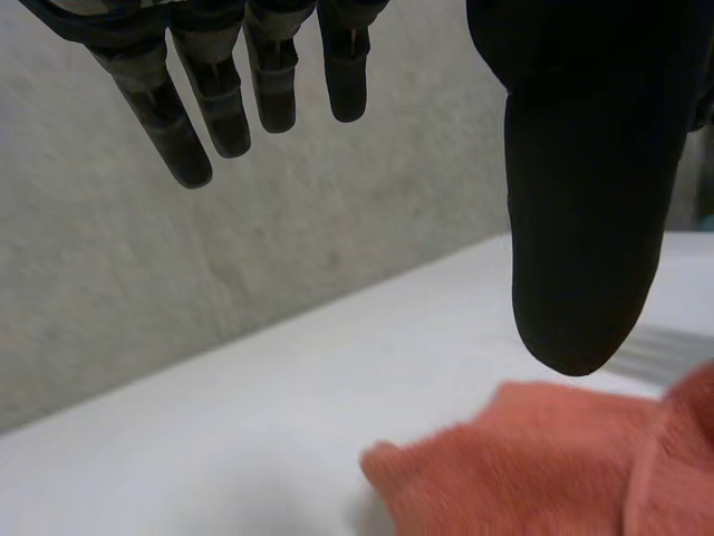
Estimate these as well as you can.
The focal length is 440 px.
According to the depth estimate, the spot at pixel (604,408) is 12 inches from the camera.
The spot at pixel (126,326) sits 24 inches from the camera.
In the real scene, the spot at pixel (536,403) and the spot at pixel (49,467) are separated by 18 inches, point to point.
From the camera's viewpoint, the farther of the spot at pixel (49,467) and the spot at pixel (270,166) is the spot at pixel (270,166).
